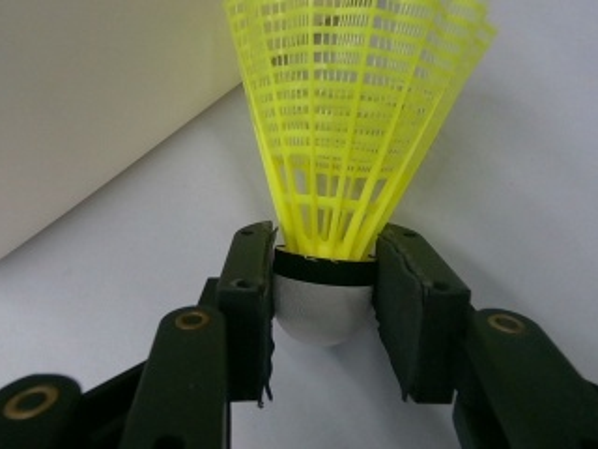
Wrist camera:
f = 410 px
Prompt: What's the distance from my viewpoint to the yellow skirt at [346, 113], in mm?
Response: 79 mm

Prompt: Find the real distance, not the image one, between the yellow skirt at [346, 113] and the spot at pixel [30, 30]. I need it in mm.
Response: 63 mm

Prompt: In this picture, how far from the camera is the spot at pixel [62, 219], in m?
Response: 0.142 m

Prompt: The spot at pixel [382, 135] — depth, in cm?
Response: 8.1 cm

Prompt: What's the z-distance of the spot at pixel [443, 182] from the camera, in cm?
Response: 12.5 cm

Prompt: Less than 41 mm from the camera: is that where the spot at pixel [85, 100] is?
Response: no

